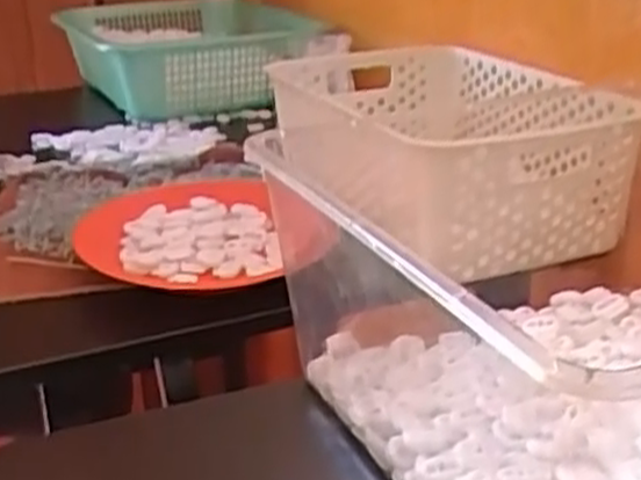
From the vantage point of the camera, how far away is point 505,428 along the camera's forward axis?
1.421 feet

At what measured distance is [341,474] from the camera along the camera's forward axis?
1.487ft

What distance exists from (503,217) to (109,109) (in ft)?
2.007

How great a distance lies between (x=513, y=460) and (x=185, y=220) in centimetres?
36.9

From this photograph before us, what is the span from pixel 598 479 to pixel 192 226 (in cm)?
38.9

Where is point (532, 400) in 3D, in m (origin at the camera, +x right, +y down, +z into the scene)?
(0.105, 0.080, 0.452)

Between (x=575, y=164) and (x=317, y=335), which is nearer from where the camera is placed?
(x=317, y=335)

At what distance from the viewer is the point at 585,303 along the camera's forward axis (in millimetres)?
589

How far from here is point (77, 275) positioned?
25.27 inches

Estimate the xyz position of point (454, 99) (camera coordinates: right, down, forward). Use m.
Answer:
(0.136, -0.143, 0.921)

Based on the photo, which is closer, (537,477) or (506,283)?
(537,477)

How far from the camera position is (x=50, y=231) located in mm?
705

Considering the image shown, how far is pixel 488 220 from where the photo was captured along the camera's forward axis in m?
0.641

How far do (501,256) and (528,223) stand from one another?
0.038 metres

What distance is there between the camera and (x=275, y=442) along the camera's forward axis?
47.4cm

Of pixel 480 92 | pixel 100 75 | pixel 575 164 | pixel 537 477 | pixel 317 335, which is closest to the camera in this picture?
pixel 537 477

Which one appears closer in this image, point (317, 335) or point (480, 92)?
point (317, 335)

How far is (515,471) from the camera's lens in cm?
40.6

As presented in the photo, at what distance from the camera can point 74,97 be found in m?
1.157

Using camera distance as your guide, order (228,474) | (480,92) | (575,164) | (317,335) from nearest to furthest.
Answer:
(228,474), (317,335), (575,164), (480,92)

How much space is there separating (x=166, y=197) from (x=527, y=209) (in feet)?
0.942

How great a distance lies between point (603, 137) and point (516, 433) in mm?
300

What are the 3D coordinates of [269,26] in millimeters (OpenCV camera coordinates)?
(-60, -254, 1076)
